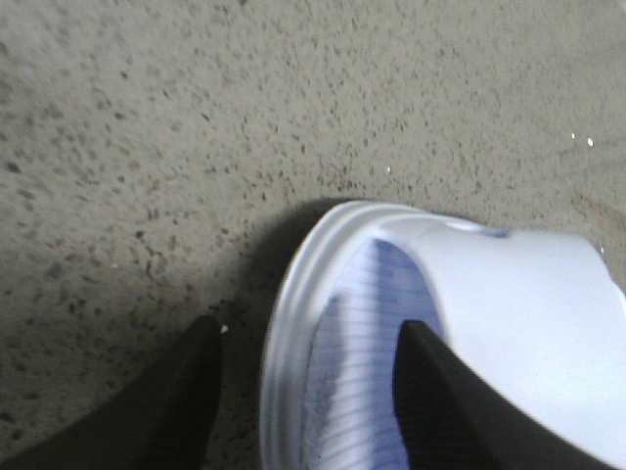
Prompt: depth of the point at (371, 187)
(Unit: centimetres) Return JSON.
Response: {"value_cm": 18.5}

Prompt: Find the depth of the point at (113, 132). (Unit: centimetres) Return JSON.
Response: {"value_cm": 12.5}

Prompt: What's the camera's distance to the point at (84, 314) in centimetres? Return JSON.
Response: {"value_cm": 11.3}

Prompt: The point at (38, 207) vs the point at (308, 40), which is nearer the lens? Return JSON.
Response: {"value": "point at (38, 207)"}

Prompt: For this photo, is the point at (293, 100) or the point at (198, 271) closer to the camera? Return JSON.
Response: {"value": "point at (198, 271)"}

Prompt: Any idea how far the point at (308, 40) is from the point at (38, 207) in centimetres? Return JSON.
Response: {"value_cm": 10.9}

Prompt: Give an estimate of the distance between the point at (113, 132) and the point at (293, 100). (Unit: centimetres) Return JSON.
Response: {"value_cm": 6.4}

